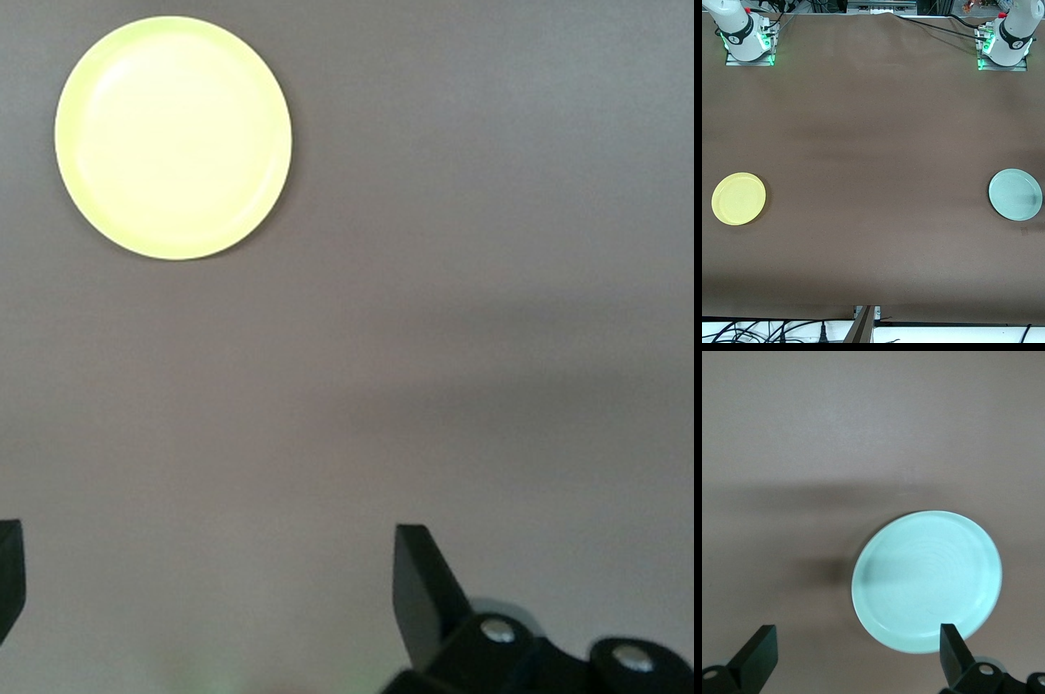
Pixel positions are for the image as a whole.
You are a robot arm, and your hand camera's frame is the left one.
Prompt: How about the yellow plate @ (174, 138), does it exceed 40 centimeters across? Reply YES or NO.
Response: NO.

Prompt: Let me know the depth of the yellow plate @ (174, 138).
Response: 0.503 meters.

